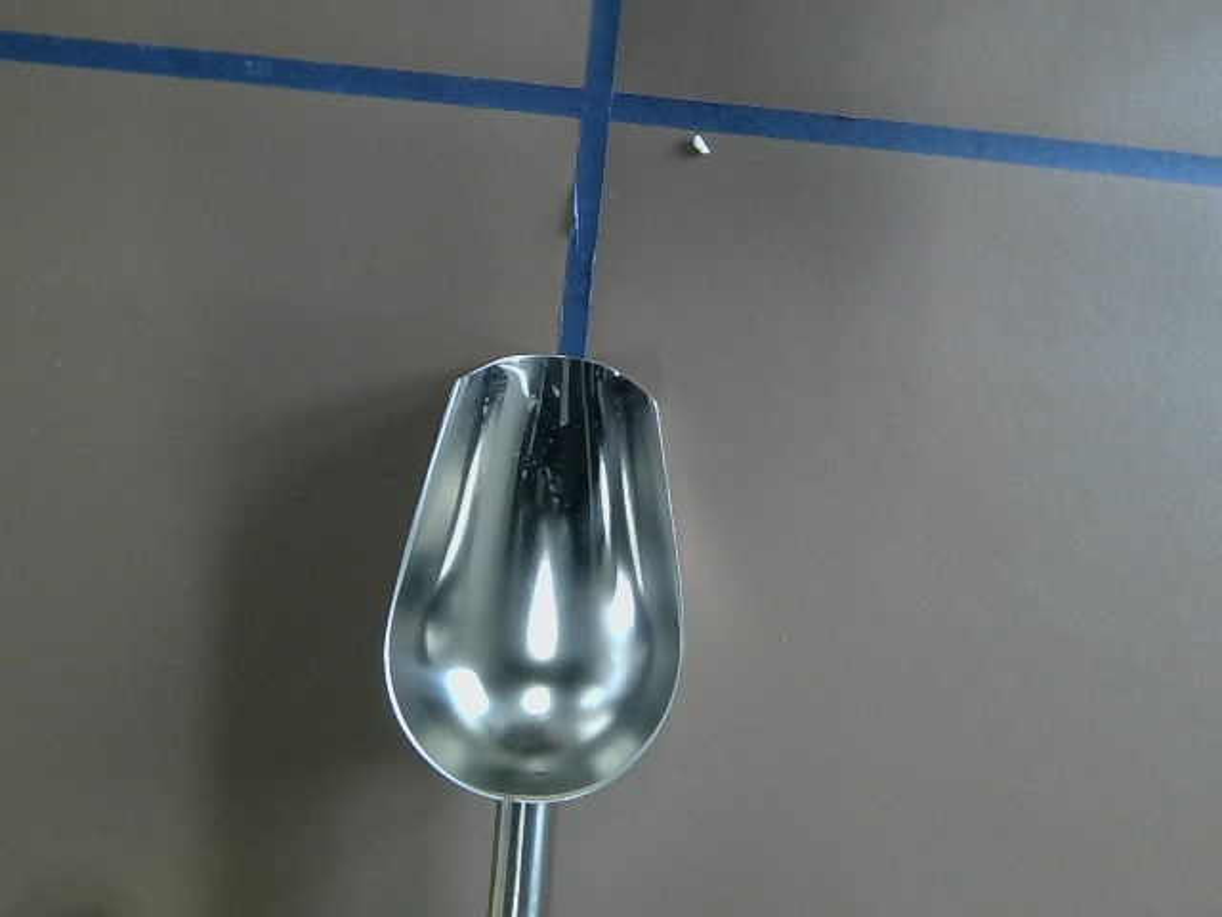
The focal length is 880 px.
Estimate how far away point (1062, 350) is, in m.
0.32
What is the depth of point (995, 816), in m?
0.34
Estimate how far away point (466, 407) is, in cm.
30.5
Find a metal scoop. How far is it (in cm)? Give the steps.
Position in the image: (537, 629)
Edge pixels: (388, 636), (680, 636)
Apparent span = 680 - 388 = 292 px
Real span ≈ 9.8 cm
Depth = focal length · real span / apparent span = 880 · 9.8 / 292 = 29.5 cm
